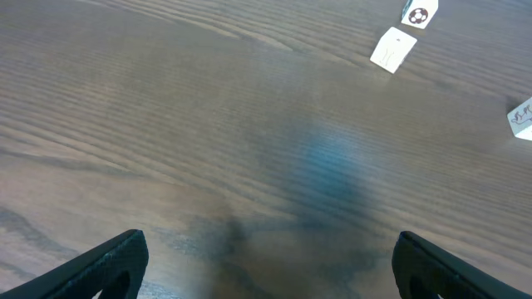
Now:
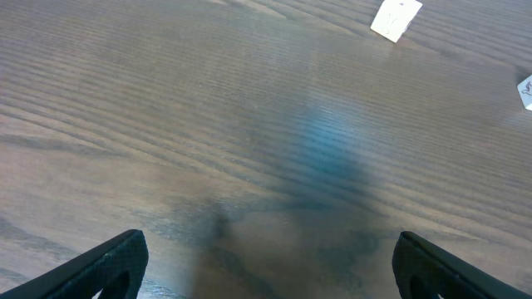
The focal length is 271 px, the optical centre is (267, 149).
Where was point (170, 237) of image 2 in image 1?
[186, 252]
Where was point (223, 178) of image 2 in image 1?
[234, 198]
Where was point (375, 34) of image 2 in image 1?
[374, 65]
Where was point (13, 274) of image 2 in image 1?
hidden
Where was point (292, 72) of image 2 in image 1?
[297, 101]
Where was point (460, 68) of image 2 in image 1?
[454, 98]
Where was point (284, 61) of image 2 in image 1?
[290, 90]
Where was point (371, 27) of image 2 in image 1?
[371, 59]
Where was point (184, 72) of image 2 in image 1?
[199, 101]
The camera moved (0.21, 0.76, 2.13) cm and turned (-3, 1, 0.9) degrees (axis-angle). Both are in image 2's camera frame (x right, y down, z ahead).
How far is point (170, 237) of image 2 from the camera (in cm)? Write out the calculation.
In image 1: (186, 252)
Lens distortion: small
Without the rotation = (186, 252) rotated by (3, -1, -0.9) degrees = (184, 238)
Parallax in x = 184 - 170 = 14 px
Pixels from centre = 184 - 267 = -83 px
Depth = (focal length * move right - pixels from centre * move ahead) / parallax = (271 * 0.21 - (-83) * 2.13) / 14 = (56.91 - (-176.79)) / 14 = 233.7 / 14 = 16.7 cm
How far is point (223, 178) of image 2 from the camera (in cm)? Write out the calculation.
In image 1: (234, 198)
Lens distortion: small
Without the rotation = (234, 198) rotated by (3, -1, -0.9) degrees = (230, 184)
Parallax in x = 230 - 223 = 7 px, too small to triangulate
Estimated depth ≈ 18.9 cm
